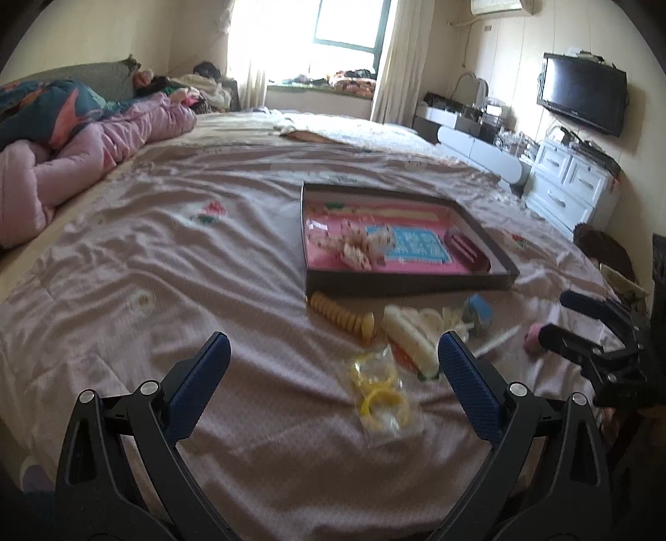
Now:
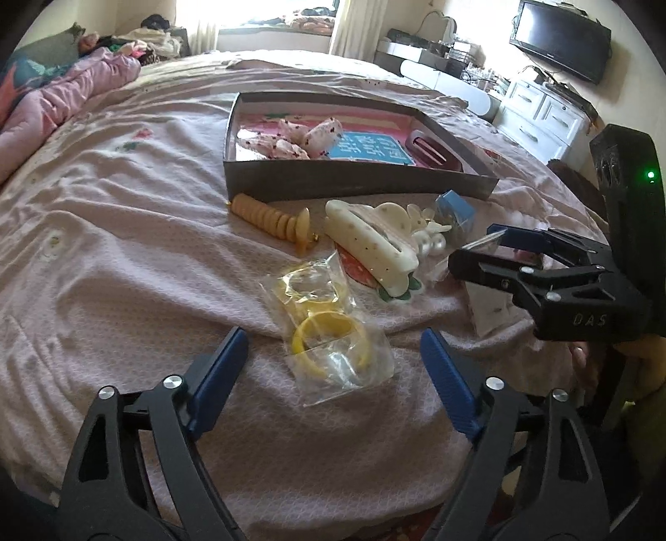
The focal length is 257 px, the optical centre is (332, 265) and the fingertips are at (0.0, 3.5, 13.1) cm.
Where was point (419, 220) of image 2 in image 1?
[450, 320]
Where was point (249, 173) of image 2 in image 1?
[325, 277]
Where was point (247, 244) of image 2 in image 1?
[326, 337]
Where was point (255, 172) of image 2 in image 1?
[330, 278]
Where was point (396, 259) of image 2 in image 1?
[431, 355]
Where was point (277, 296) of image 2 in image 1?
[351, 377]
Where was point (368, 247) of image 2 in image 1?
[412, 344]
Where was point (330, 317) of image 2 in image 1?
[387, 393]
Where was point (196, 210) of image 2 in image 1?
[281, 302]
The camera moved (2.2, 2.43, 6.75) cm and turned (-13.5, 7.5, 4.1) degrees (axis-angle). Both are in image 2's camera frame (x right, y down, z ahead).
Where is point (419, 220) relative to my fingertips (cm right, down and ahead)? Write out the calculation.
Match in image 1: (450, 320)
Lens distortion: too large to triangulate
Depth by eye ≈ 18.0 cm
Right of the camera ≈ 6.4 cm
Down from the camera ≈ -3.3 cm
Offset = (right, down, depth) − fingertips = (6.4, -3.3, 18.0) − (0.0, 3.5, 13.1) = (6.4, -6.8, 4.9) cm
Between the fingers? no
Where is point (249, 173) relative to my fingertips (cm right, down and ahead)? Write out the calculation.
Match in image 1: (325, 277)
Lens distortion: too large to triangulate
Depth by eye ≈ 17.6 cm
Right of the camera ≈ -6.2 cm
Down from the camera ≈ -6.9 cm
Offset = (right, down, depth) − fingertips = (-6.2, -6.9, 17.6) − (0.0, 3.5, 13.1) = (-6.2, -10.4, 4.5) cm
Between the fingers? no
